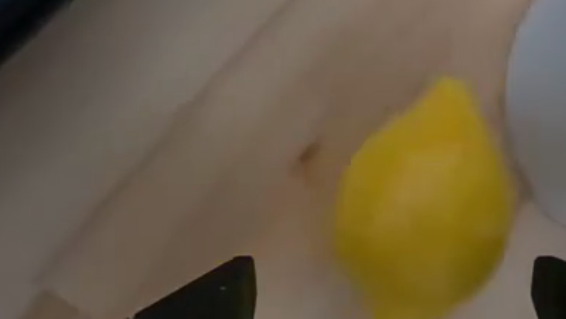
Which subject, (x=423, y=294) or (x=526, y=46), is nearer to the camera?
(x=423, y=294)

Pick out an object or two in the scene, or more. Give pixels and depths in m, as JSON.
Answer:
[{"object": "yellow lemon", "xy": [423, 210], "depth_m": 0.111}]

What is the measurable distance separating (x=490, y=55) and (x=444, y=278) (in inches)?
2.98

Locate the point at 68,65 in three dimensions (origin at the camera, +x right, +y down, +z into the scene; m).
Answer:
(-0.047, -0.021, 0.117)

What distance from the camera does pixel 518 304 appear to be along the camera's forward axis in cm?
14.8

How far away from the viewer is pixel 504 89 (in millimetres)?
145

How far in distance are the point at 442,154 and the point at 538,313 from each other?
0.043m

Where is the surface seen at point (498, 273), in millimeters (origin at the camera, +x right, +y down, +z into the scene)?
(71, 37, 146)

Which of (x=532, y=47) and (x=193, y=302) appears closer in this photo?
(x=193, y=302)

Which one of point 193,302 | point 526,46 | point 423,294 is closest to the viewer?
point 193,302

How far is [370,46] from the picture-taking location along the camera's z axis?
5.33 inches

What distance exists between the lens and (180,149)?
0.401 ft

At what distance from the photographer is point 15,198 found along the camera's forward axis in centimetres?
11.4

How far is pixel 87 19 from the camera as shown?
0.118 meters

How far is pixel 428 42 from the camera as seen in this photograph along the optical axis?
14.0cm

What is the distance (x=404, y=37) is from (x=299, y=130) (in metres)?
0.042

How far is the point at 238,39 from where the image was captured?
12.6 cm
